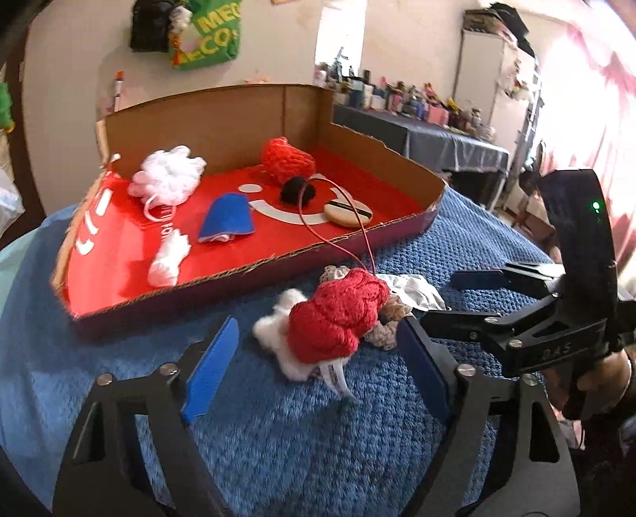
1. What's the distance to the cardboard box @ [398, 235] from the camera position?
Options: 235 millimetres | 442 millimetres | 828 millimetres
235 millimetres
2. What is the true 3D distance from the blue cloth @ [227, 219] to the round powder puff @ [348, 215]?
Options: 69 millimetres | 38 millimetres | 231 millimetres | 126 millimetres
126 millimetres
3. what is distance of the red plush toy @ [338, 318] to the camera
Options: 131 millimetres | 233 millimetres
131 millimetres
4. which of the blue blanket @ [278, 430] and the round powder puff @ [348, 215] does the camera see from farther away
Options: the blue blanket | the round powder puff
the round powder puff
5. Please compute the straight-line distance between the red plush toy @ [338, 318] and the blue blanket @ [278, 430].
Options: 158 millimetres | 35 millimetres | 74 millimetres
74 millimetres
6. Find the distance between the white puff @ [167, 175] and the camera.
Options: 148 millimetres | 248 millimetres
248 millimetres
